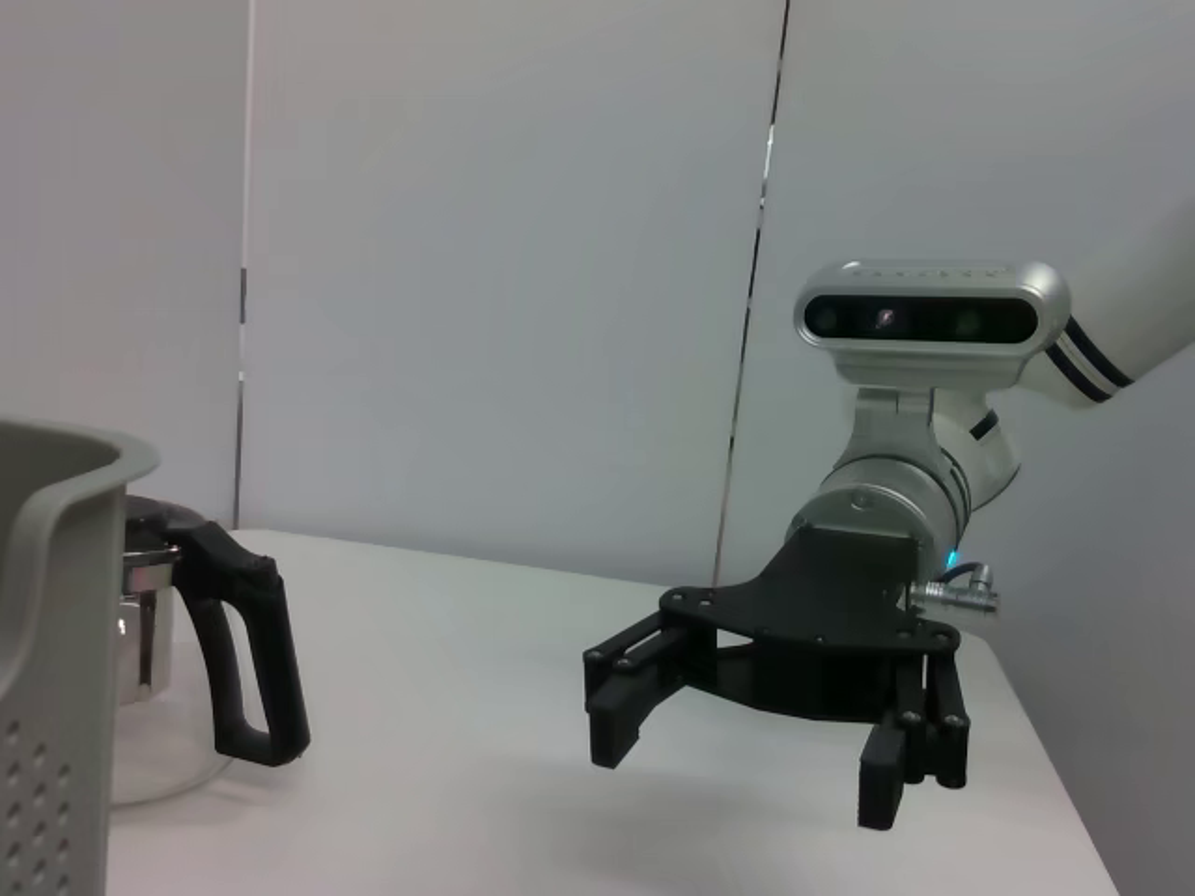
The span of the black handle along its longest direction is 109 millimetres.
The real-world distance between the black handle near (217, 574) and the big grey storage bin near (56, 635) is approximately 223 millimetres.
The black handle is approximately 39 millimetres in width.
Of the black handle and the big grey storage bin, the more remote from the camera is the black handle.
